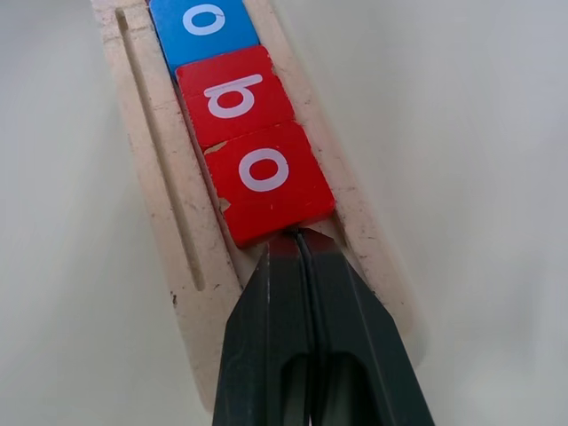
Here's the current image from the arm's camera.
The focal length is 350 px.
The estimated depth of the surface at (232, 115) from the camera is 10.6 cm.
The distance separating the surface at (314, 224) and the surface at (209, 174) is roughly 3.5 cm.
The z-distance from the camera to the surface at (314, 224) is 10.2 cm.
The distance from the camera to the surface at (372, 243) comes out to 9.9 cm.
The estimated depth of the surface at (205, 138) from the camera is 10.2 cm.
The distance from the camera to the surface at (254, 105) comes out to 10.7 cm.
